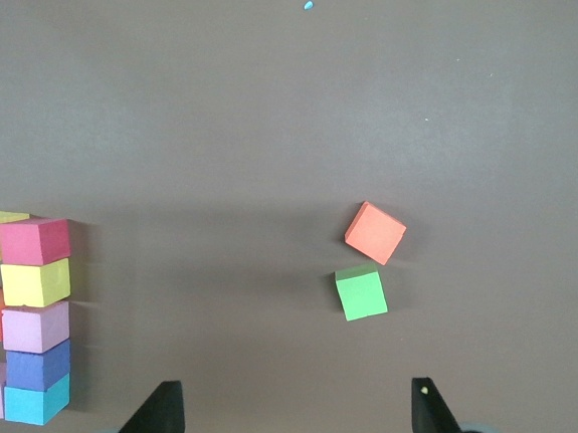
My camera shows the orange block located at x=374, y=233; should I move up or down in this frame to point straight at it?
Up
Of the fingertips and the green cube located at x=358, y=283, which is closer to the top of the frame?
The green cube located at x=358, y=283
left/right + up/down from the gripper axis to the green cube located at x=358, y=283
Right 2.4 inches, down 1.5 inches
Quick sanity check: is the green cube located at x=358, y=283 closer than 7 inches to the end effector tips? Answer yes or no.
No
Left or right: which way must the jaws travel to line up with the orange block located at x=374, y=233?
Right
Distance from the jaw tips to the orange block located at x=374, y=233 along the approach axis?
14.0 inches
